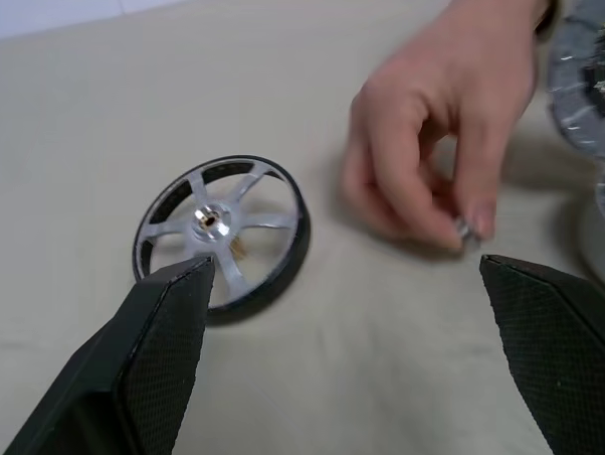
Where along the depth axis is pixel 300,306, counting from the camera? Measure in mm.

179 mm

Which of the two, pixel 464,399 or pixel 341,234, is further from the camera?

pixel 341,234

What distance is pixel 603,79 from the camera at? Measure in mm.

177 mm

